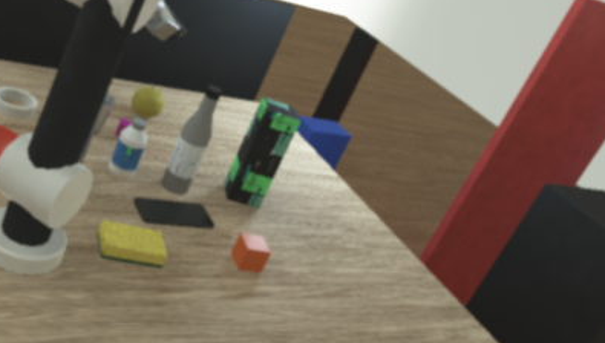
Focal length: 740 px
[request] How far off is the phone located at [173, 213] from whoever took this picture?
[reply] Close to 1.40 m.
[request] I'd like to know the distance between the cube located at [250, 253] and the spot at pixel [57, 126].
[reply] I'd say 0.47 m.
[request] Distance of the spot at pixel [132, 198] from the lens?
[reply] The depth is 1.39 m.
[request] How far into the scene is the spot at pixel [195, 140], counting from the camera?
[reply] 1.43 m.
